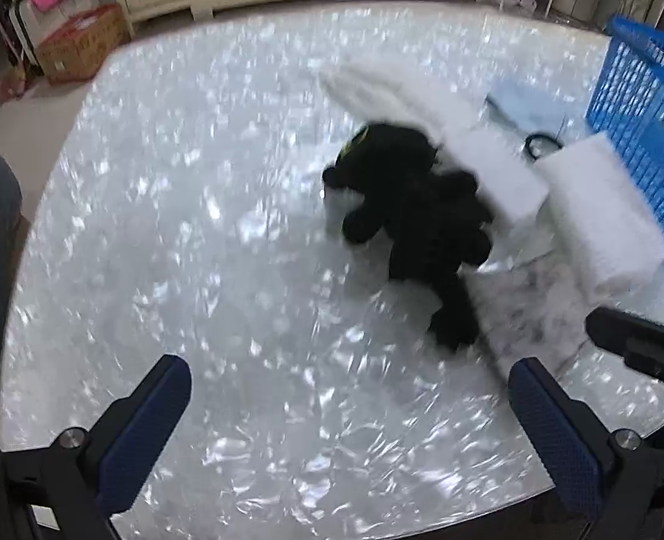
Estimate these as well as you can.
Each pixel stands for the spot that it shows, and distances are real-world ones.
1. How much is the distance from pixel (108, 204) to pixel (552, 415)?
34 cm.
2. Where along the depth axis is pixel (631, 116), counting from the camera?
25 cm.
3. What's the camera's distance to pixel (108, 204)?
29 cm.
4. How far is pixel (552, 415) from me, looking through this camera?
8 cm.
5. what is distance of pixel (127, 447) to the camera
7 cm.
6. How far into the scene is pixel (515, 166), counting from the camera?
27 cm.
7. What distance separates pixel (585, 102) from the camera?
35 cm.
